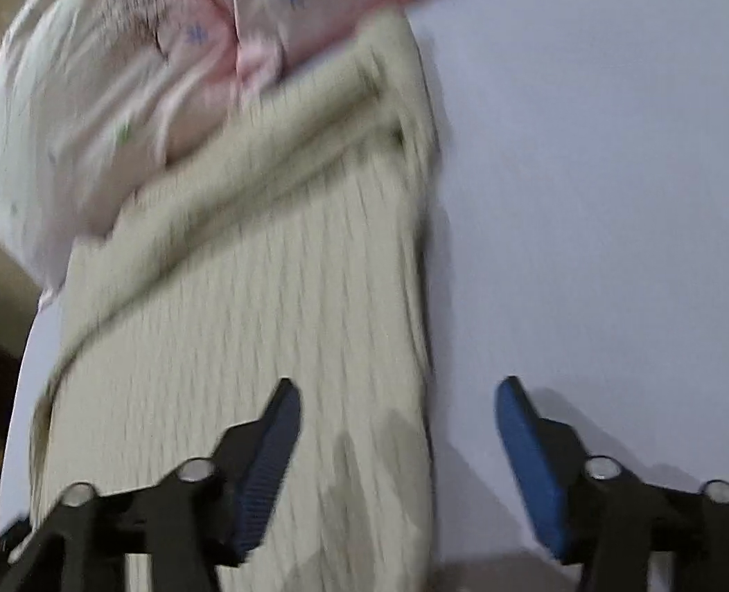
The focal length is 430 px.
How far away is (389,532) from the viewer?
0.443 ft

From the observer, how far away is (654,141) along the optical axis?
0.148m

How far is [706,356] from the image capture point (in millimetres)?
104

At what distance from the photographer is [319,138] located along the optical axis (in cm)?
26.4

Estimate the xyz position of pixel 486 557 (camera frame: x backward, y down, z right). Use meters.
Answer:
(-0.115, 0.086, 0.038)

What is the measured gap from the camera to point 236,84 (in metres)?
0.403

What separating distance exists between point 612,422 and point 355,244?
0.146 m

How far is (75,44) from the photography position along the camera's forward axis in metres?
0.328

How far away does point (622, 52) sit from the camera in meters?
0.180

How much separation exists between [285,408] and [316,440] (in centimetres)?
7.2

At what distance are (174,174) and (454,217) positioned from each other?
35.7 cm

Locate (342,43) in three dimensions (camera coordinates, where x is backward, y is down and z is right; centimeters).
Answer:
(-36.7, -24.8, -2.6)

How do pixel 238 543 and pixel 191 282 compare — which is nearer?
pixel 238 543

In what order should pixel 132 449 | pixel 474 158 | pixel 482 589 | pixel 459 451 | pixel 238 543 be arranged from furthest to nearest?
pixel 132 449, pixel 474 158, pixel 459 451, pixel 482 589, pixel 238 543

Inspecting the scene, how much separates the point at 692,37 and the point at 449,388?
24.2 cm

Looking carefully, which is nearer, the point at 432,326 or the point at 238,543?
the point at 238,543

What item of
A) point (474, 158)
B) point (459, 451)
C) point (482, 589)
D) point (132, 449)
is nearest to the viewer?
point (482, 589)

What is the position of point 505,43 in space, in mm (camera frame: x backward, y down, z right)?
(-237, -170, 92)

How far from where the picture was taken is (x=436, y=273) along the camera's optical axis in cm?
18.2

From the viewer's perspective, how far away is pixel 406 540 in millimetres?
131

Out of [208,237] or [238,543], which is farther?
[208,237]

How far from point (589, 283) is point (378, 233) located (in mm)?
105

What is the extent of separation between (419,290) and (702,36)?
22.8 cm
